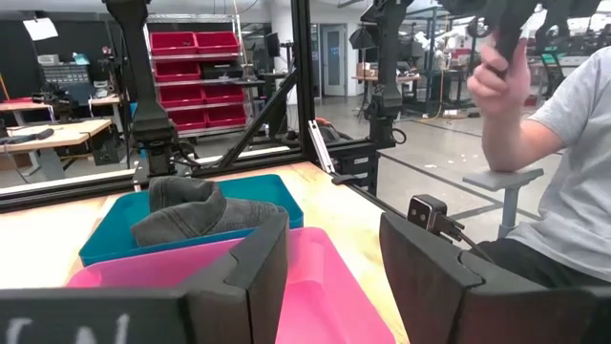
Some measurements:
- vertical distance from gripper axis to the pink bin at (334,268) (gripper frame) (inches)? No need to be exact. Digits only. Positive means up.
= -6
- Find the depth of the pink bin at (334,268). In inches, please. No need to be exact. Digits only.
= 13
